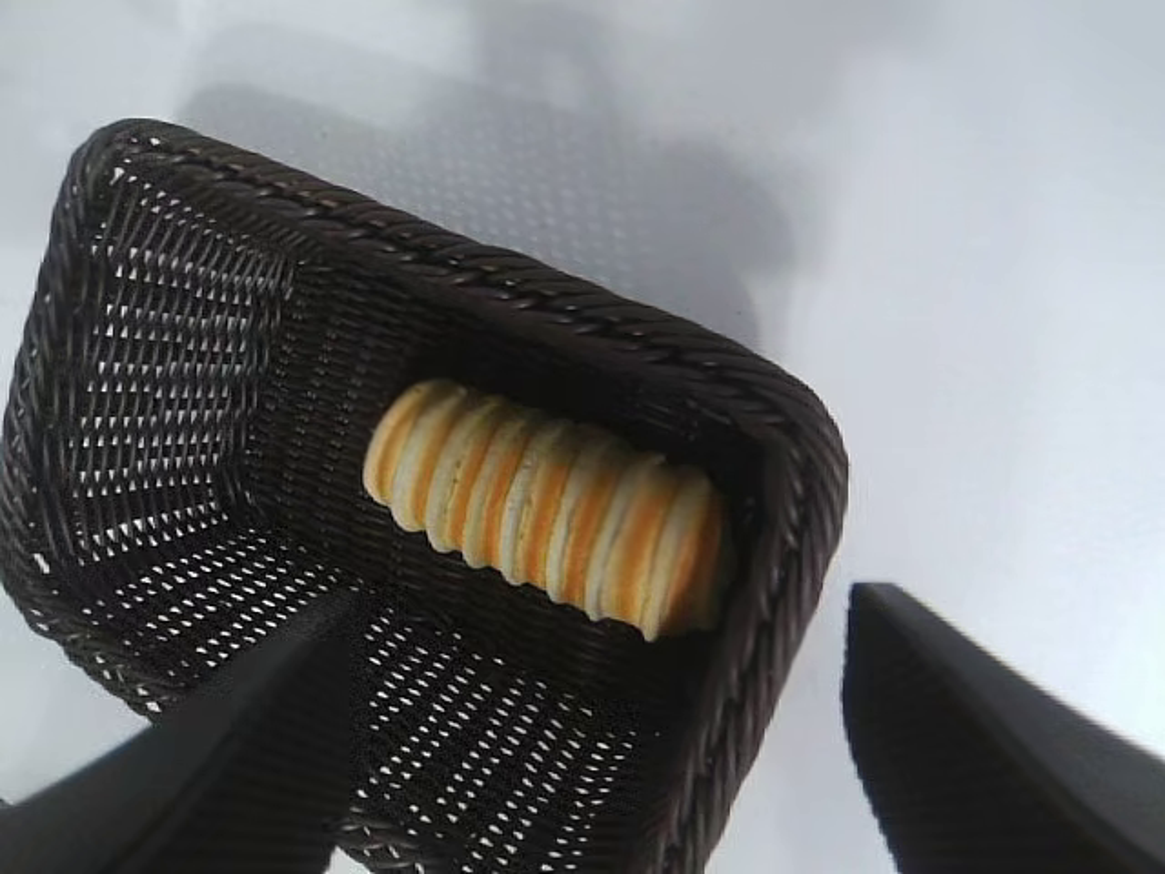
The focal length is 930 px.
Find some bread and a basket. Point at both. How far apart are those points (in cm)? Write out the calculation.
Bread: at (543, 505), depth ≈ 29.9 cm
Basket: at (162, 365), depth ≈ 35.2 cm
Difference in the image plane ≈ 15.3 cm
Depth difference = 35.2 - 29.9 = 5.3 cm
Distance = sqrt(difference in the image plane^2 + depth difference^2) = sqrt(15.3^2 + 5.3^2) = 16.2 cm
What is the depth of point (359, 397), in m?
0.37
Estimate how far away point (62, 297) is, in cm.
31.4
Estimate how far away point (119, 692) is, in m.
0.31
